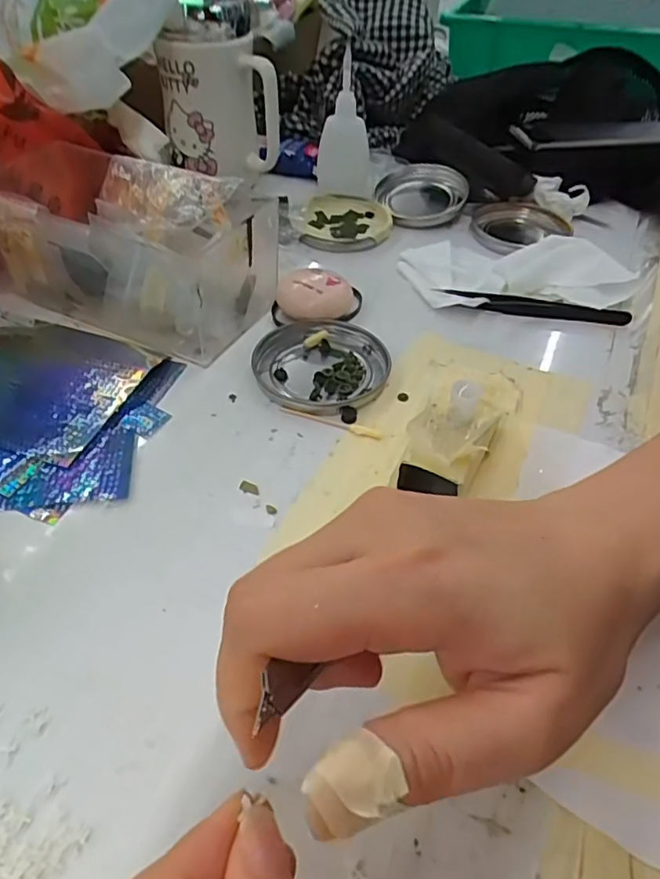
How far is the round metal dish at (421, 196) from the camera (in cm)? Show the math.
Edge pixels: (373, 194), (469, 194)
Physical size ≈ 8.1 cm
Size in the image = 469 - 373 = 96 px
Focal length ≈ 600 px
Distance from the camera = focal length * physical size / size in the image = 600 * 8.1 / 96 = 50.6 cm
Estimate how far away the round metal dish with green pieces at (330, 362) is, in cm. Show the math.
Edge pixels: (250, 364), (392, 364)
Physical size ≈ 8.3 cm
Size in the image = 392 - 250 = 142 px
Distance from the camera = focal length * physical size / size in the image = 600 * 8.3 / 142 = 35.1 cm
